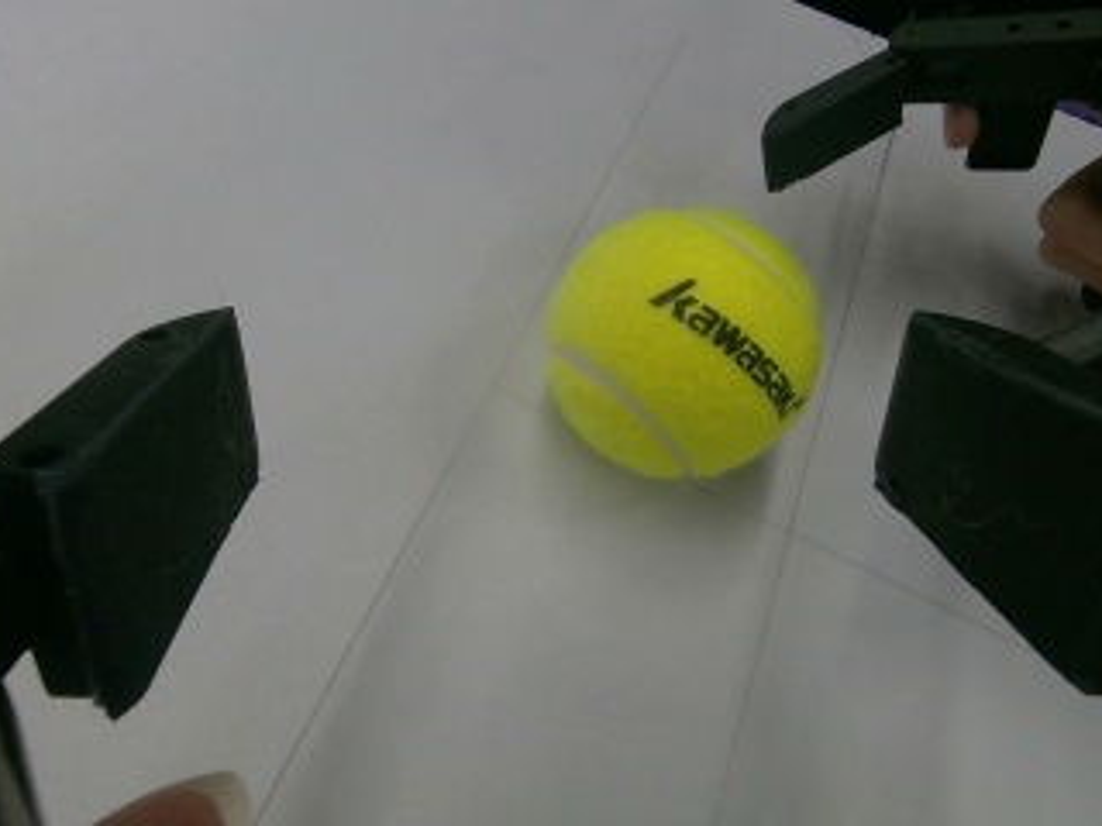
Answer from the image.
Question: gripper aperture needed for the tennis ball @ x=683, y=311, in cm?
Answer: Close to 6.0cm.

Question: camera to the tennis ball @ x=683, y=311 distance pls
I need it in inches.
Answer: I'd say 6.2in.

